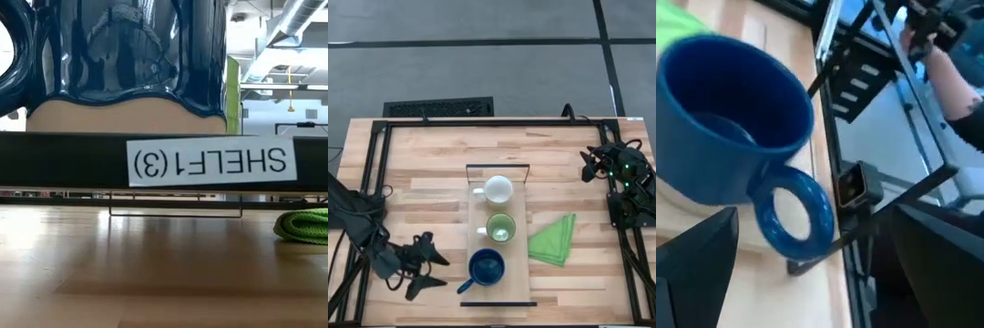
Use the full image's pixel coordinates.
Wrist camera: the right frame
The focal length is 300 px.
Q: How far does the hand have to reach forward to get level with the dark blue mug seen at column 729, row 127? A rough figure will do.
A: 16 centimeters
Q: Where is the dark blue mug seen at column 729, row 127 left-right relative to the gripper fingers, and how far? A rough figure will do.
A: 6 centimeters left
